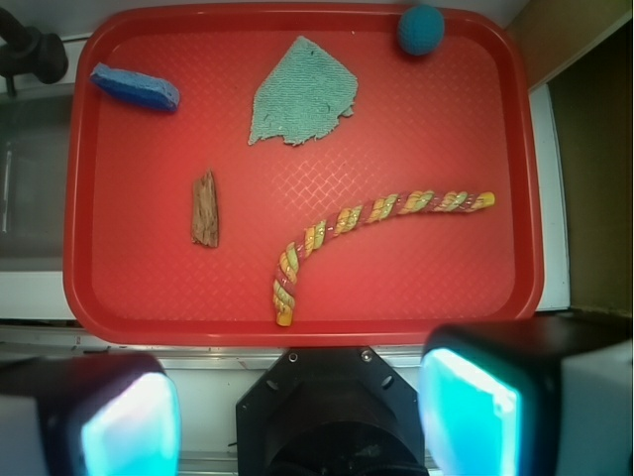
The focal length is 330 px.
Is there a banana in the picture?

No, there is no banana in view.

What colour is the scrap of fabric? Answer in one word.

Green

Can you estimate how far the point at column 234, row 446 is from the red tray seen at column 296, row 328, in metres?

0.114

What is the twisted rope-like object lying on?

It is lying on a tray.

